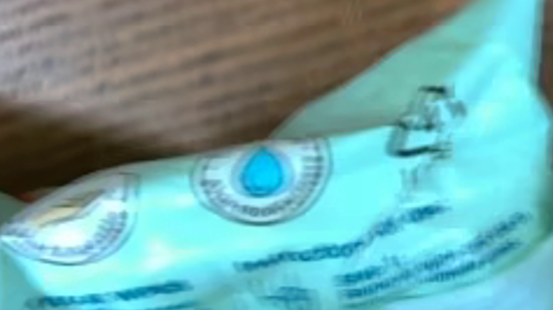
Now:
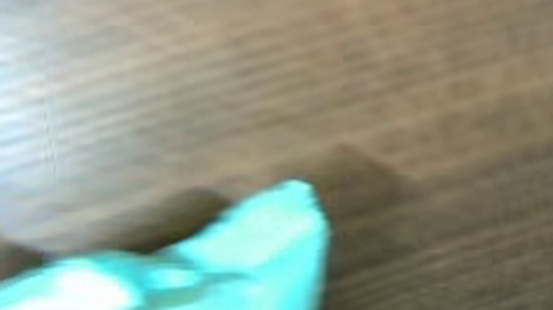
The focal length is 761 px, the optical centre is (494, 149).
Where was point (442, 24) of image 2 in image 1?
hidden
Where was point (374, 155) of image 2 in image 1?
hidden
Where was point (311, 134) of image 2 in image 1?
hidden
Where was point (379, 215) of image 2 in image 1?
hidden
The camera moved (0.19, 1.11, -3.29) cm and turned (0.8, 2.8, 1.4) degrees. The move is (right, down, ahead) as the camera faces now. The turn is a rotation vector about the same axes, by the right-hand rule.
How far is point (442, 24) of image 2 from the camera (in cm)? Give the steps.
Same point in image 1: hidden, so can't triangulate
Depth by eye ≈ 14.7 cm
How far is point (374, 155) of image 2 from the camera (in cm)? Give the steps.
Same point in image 1: hidden, so can't triangulate
Depth by eye ≈ 14.9 cm
